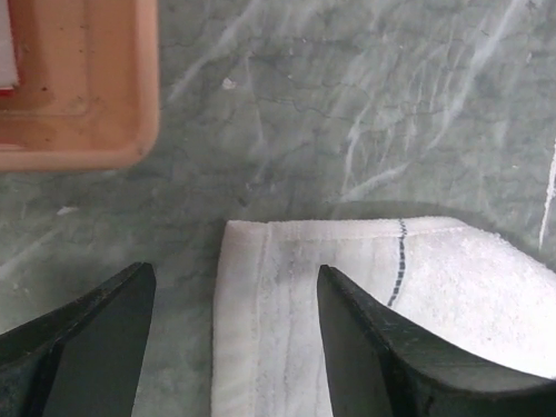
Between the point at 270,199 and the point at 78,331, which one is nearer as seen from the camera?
the point at 78,331

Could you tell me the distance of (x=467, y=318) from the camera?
0.21m

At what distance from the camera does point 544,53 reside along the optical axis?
20.3 centimetres

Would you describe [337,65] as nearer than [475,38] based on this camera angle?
Yes

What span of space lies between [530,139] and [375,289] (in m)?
0.10

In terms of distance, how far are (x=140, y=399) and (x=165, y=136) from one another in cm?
9.0

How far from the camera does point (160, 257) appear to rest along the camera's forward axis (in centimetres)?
15.4

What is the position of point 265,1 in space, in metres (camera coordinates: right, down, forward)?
(-0.004, -0.064, 0.150)

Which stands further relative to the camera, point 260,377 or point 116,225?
point 260,377

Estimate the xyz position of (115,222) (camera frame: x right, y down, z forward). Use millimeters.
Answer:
(-50, 4, 145)

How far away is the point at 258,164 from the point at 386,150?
0.168ft

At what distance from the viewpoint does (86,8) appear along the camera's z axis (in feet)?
0.42

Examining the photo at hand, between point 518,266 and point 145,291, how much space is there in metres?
0.16

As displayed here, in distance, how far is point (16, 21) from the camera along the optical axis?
0.12 m

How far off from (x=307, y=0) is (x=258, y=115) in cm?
4.0

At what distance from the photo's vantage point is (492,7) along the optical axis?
7.36 inches

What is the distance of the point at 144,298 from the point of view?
134 mm

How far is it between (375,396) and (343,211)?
0.340 feet

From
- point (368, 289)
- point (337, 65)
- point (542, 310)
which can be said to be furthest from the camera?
point (542, 310)

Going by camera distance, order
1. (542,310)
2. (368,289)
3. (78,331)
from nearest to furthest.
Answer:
(78,331)
(368,289)
(542,310)

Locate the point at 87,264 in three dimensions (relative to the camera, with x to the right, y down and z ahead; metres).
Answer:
(-0.059, 0.017, 0.145)

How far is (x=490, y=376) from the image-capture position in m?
0.07

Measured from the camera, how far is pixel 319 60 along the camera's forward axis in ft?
0.53
